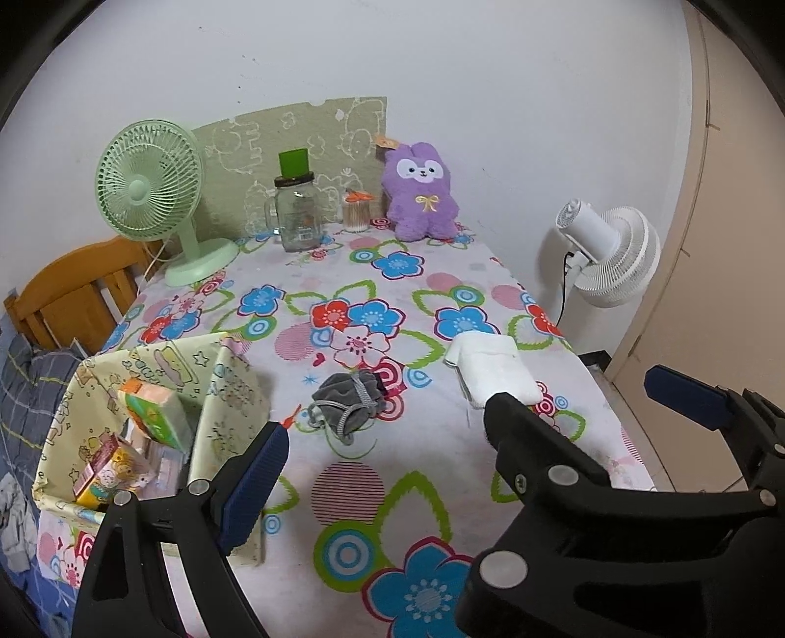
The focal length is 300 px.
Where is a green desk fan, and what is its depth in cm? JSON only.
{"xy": [159, 182], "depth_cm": 29.4}
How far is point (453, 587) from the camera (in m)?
0.153
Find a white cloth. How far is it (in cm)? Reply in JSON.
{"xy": [489, 364], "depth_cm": 27.4}
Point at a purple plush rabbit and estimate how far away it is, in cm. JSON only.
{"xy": [415, 178], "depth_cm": 49.5}
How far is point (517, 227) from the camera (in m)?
0.708
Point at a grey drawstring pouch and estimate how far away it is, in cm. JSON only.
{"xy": [347, 399], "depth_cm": 23.8}
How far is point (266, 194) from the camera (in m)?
0.548
